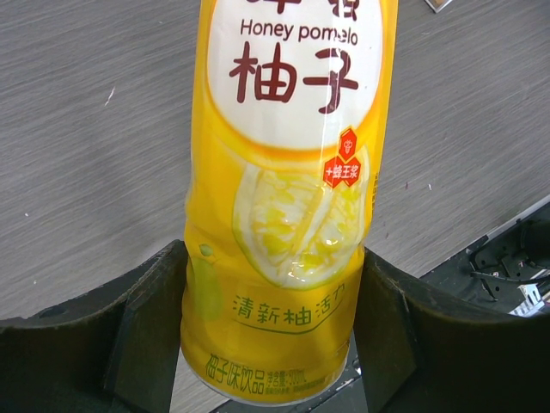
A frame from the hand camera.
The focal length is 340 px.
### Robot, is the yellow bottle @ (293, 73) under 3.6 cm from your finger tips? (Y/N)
N

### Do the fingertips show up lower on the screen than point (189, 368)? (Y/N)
N

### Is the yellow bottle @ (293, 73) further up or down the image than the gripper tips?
up

